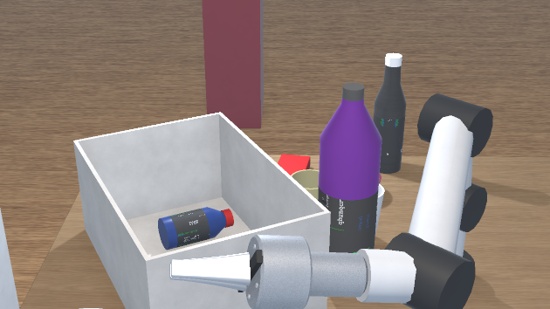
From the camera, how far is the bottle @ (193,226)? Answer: around 122 cm
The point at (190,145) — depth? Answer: around 132 cm
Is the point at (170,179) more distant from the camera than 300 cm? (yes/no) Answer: no
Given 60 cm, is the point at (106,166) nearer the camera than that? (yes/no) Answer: no
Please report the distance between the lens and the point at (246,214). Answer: around 129 cm
